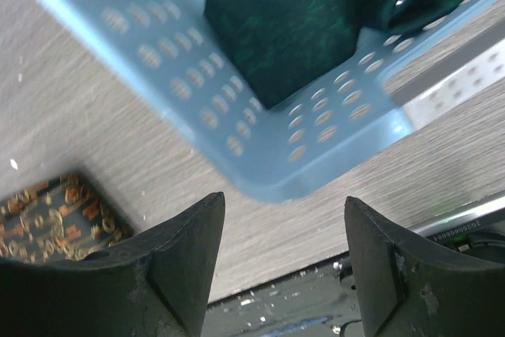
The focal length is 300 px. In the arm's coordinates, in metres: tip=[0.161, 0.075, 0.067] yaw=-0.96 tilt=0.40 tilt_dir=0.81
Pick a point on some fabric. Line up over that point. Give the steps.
Fabric: pixel (287, 38)
Spot straight below the gripper: (291, 151)
Error right in the image ≈ -0.003 m
Error up in the image ≈ 0.071 m
Image right, in the arm's axes = (cos(yaw), sin(yaw)) = (cos(-0.96), sin(-0.96)) = (0.574, -0.819)
Image up, in the arm's axes = (-sin(yaw), cos(yaw)) = (0.819, 0.574)
Move = error right × image right + error up × image up = -0.003 × (0.574, -0.819) + 0.071 × (0.819, 0.574) = (0.056, 0.043) m
New position = tip + move = (0.161, 0.075) + (0.056, 0.043) = (0.217, 0.118) m
Distance to move = √(0.056² + 0.043²) = 0.071 m
Lined up before moving (within 0.02 m)? 0.071 ≥ 0.02, so no
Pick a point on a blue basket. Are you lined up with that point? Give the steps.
Blue basket: pixel (281, 152)
Spot straight below the gripper: (291, 151)
Error right in the image ≈ 0.000 m
Error up in the image ≈ 0.029 m
Image right, in the arm's axes = (cos(yaw), sin(yaw)) = (cos(-0.96), sin(-0.96)) = (0.574, -0.819)
Image up, in the arm's axes = (-sin(yaw), cos(yaw)) = (0.819, 0.574)
Move = error right × image right + error up × image up = 0.000 × (0.574, -0.819) + 0.029 × (0.819, 0.574) = (0.024, 0.017) m
New position = tip + move = (0.161, 0.075) + (0.024, 0.017) = (0.185, 0.092) m
Distance to move = √(0.024² + 0.017²) = 0.029 m
Lined up (within 0.02 m)? 0.029 ≥ 0.02, so no
